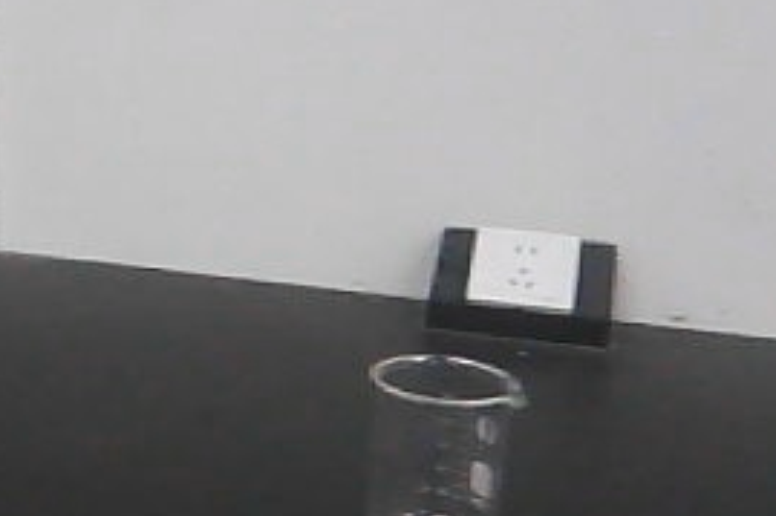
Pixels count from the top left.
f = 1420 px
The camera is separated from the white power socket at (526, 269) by 118.2 cm.
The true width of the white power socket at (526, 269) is 8.7 cm.
